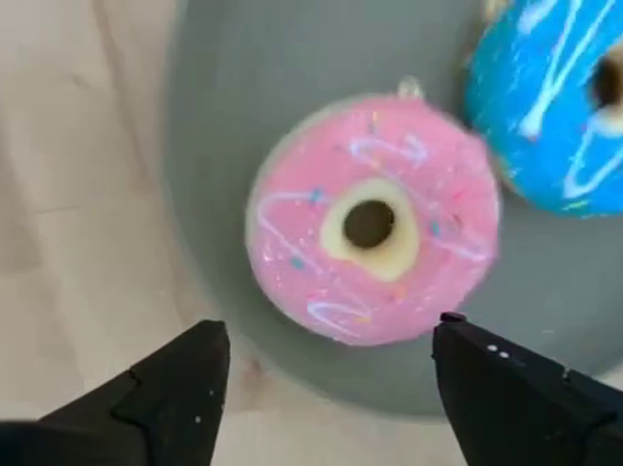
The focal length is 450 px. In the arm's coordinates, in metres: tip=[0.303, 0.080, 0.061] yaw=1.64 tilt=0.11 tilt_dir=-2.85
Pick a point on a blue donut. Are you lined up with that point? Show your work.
Blue donut: pixel (599, 98)
Going straight down, the gripper lands at: (325, 291)
Error right in the image ≈ 0.078 m
Error up in the image ≈ 0.056 m
Image right, in the arm's axes = (cos(yaw), sin(yaw)) = (cos(1.64), sin(1.64)) = (-0.069, 0.998)
Image up, in the arm's axes = (-sin(yaw), cos(yaw)) = (-0.998, -0.069)
Move = error right × image right + error up × image up = 0.078 × (-0.069, 0.998) + 0.056 × (-0.998, -0.069) = (-0.061, 0.074) m
Target = tip + move = (0.303, 0.080) + (-0.061, 0.074) = (0.242, 0.154) m
Length of the move = √((-0.061)² + 0.074²) = 0.096 m
Lined up (within 0.02 m)? 0.096 ≥ 0.02, so no
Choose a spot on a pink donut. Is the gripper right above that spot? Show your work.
Pink donut: pixel (372, 221)
Going straight down, the gripper lands at: (325, 291)
Error right in the image ≈ 0.014 m
Error up in the image ≈ 0.020 m
Image right, in the arm's axes = (cos(yaw), sin(yaw)) = (cos(1.64), sin(1.64)) = (-0.069, 0.998)
Image up, in the arm's axes = (-sin(yaw), cos(yaw)) = (-0.998, -0.069)
Move = error right × image right + error up × image up = 0.014 × (-0.069, 0.998) + 0.020 × (-0.998, -0.069) = (-0.021, 0.013) m
Target = tip + move = (0.303, 0.080) + (-0.021, 0.013) = (0.282, 0.093) m
Length of the move = √((-0.021)² + 0.013²) = 0.025 m
Lined up (within 0.02 m)? 0.025 ≥ 0.02, so no
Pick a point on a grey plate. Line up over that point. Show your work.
Grey plate: pixel (259, 84)
Going straight down, the gripper lands at: (325, 291)
Error right in the image ≈ -0.022 m
Error up in the image ≈ 0.062 m
Image right, in the arm's axes = (cos(yaw), sin(yaw)) = (cos(1.64), sin(1.64)) = (-0.069, 0.998)
Image up, in the arm's axes = (-sin(yaw), cos(yaw)) = (-0.998, -0.069)
Move = error right × image right + error up × image up = -0.022 × (-0.069, 0.998) + 0.062 × (-0.998, -0.069) = (-0.060, -0.026) m
Target = tip + move = (0.303, 0.080) + (-0.060, -0.026) = (0.243, 0.054) m
Length of the move = √((-0.060)² + (-0.026)²) = 0.065 m
Lined up to begin with (within 0.02 m)? 0.065 ≥ 0.02, so no
